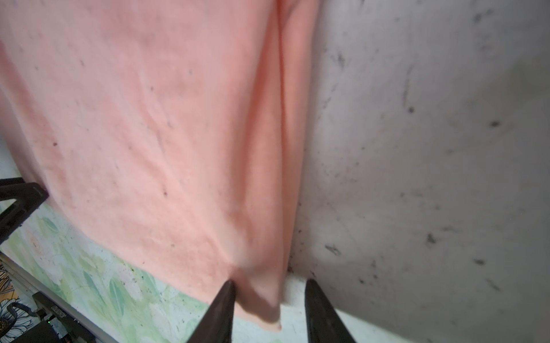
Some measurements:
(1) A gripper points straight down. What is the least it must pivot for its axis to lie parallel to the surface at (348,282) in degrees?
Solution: 90 degrees.
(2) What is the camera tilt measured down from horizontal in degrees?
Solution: 62 degrees.
